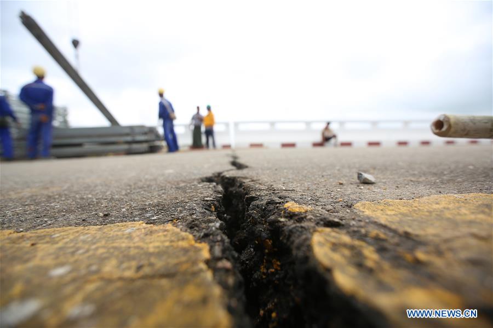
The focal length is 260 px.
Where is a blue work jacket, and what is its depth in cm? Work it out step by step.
Position in the image: (38, 97)
Endpoints: (27, 84), (52, 114)
Apparent size = sqrt((52 - 27)^2 + (114 - 84)^2) = 39 px
True size: about 73.9 cm
Depth = focal length * true size / apparent size = 260 * 73.9 / 39 = 492.7 cm
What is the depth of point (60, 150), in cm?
551.8
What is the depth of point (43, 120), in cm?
505.0
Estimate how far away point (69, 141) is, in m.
5.578
